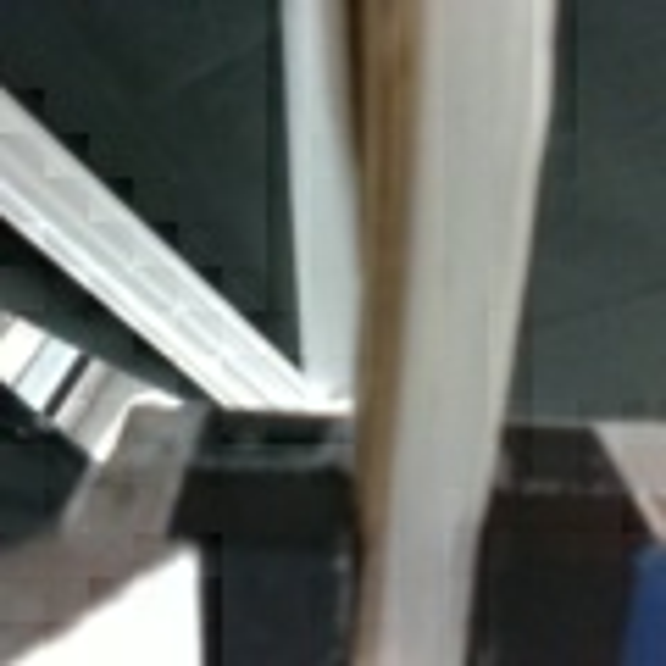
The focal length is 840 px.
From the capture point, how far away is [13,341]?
2549 mm

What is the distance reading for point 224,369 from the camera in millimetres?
584

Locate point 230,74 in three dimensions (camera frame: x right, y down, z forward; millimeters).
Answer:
(-100, -220, 655)

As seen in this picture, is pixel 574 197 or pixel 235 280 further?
pixel 235 280

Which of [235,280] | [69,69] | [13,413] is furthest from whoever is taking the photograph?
[13,413]

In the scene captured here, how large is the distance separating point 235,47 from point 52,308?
37.1cm

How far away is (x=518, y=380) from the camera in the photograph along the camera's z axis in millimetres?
830

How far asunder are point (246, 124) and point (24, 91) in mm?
193

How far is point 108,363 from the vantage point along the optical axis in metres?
0.922

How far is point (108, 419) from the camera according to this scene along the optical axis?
304.5cm

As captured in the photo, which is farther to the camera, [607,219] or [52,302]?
[52,302]

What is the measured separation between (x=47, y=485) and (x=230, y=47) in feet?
2.861

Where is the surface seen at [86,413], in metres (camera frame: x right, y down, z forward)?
(-0.977, 0.193, 3.014)

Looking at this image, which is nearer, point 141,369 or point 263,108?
point 263,108

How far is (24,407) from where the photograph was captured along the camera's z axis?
1296mm

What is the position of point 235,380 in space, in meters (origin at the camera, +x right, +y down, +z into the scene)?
(-0.087, 0.015, 0.589)

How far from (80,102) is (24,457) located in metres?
0.724

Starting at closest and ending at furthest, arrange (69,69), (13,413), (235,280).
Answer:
(69,69)
(235,280)
(13,413)

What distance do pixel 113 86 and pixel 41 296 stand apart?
0.263 m

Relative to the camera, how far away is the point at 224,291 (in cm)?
85.1

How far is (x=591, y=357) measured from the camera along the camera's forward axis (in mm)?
772

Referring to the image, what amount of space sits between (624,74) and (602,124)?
0.040m

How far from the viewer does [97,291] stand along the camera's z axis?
534 mm
